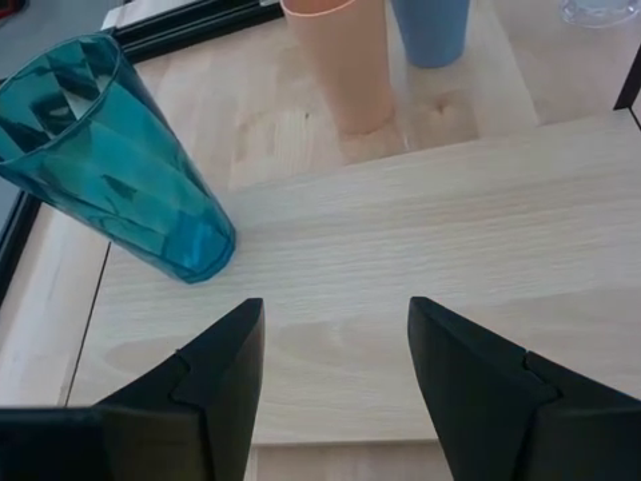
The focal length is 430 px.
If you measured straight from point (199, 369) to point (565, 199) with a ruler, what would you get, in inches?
10.6 in
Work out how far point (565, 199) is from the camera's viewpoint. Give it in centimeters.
27.2 cm
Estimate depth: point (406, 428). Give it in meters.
0.229 m
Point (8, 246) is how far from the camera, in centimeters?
45.7 cm
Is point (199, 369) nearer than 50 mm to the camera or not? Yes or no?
no
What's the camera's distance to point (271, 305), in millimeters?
291 mm
